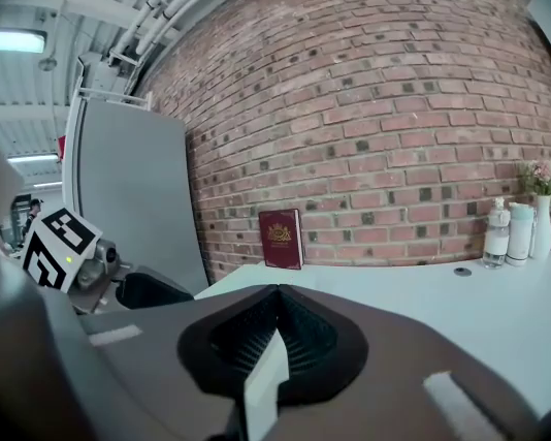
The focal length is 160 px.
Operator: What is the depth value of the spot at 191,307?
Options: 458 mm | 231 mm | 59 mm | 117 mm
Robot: 59 mm
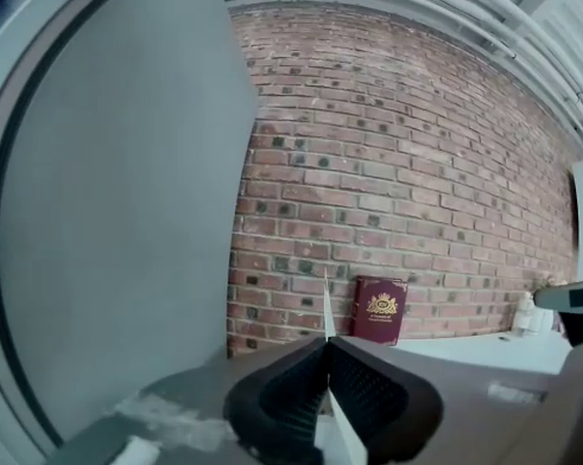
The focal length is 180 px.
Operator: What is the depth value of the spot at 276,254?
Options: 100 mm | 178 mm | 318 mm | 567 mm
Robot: 567 mm
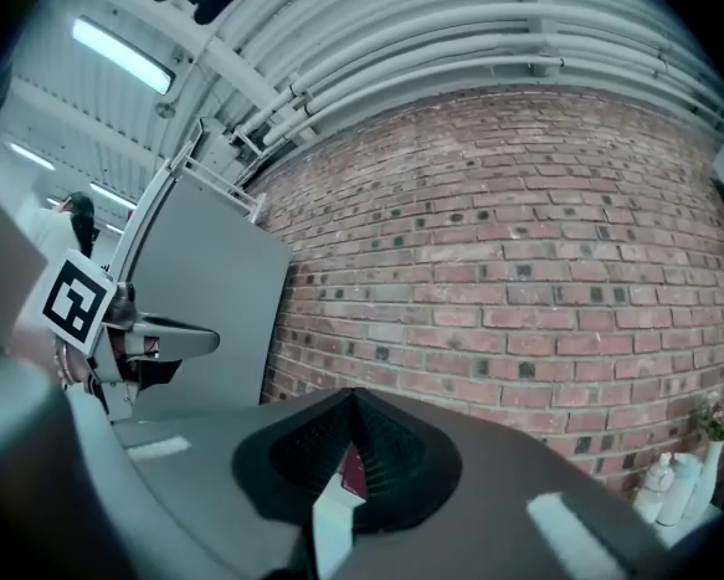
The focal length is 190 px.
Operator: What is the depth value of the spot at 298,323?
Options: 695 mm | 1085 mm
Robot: 695 mm
